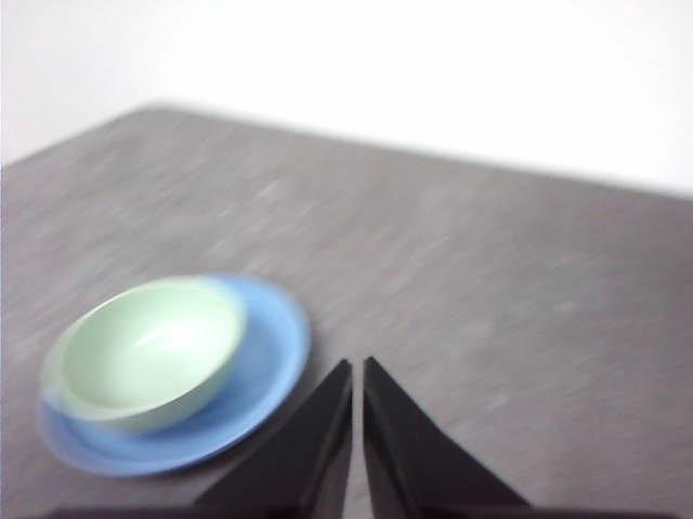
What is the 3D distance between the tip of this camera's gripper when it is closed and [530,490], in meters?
0.270

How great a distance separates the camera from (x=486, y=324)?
46.2 centimetres

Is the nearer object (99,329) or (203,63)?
(99,329)

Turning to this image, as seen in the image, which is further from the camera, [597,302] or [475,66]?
[475,66]

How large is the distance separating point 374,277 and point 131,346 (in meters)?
0.243

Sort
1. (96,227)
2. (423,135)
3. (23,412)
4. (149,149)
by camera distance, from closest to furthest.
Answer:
(23,412)
(96,227)
(423,135)
(149,149)

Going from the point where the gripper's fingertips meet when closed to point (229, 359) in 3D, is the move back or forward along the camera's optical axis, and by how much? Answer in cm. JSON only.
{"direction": "forward", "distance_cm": 24.2}

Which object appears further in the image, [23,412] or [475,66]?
[475,66]

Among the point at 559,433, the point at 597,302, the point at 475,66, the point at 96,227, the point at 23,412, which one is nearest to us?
the point at 559,433

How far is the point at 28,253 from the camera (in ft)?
1.894

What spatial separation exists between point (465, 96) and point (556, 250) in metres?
0.270

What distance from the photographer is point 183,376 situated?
0.413 m

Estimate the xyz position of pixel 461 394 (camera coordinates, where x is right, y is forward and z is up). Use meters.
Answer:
(0.087, 0.398, -0.111)

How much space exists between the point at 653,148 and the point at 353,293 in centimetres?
43.8

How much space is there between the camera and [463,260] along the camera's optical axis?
21.55 inches

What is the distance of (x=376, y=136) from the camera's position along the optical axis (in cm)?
79.4

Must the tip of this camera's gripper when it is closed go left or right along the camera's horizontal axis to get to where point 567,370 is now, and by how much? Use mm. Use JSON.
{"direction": "right", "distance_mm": 179}

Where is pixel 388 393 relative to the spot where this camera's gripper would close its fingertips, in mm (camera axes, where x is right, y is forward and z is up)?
(6, -23, 2)

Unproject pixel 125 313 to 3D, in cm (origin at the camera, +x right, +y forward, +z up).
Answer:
(-19.8, 42.2, -4.8)

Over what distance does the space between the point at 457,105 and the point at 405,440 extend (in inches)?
27.10

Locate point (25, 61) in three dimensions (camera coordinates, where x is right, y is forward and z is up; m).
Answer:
(-0.640, 0.947, 0.384)

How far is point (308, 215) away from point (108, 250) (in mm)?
241

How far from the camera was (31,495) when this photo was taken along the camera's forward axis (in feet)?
1.102

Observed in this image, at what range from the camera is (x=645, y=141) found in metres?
0.624

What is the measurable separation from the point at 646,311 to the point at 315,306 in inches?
12.60

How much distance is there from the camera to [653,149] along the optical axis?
24.65 inches

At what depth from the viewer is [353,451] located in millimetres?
356
